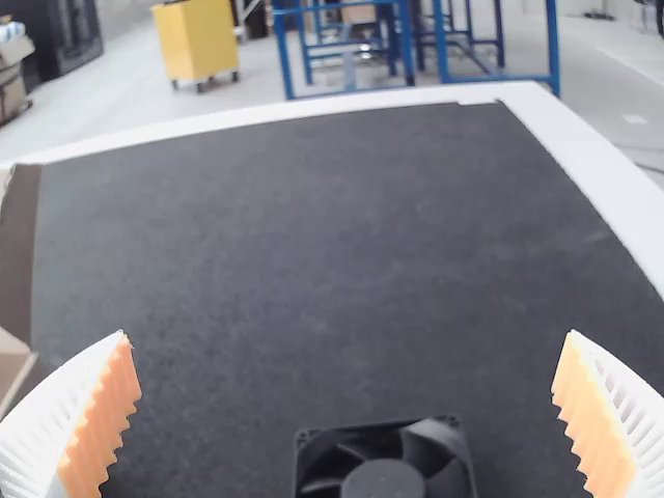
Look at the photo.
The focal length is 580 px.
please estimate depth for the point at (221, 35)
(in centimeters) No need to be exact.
442
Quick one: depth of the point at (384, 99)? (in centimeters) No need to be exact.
103
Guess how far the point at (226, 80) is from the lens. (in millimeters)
4752
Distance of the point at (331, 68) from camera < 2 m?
no
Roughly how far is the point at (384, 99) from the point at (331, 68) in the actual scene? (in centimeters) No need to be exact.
361
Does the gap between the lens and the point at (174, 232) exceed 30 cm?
yes
